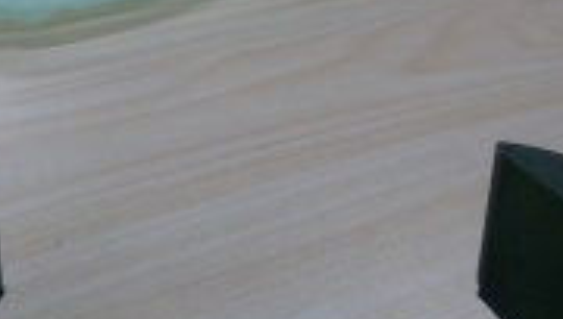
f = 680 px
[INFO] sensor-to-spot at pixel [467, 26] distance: 11.3 in
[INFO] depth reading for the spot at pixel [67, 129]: 7.8 in
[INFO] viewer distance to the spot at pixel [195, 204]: 7.4 in
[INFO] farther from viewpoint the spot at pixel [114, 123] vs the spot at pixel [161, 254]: The spot at pixel [114, 123]
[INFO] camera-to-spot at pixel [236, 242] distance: 7.1 in
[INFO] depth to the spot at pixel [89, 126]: 7.9 in
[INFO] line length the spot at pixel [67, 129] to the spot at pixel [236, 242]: 2.5 in
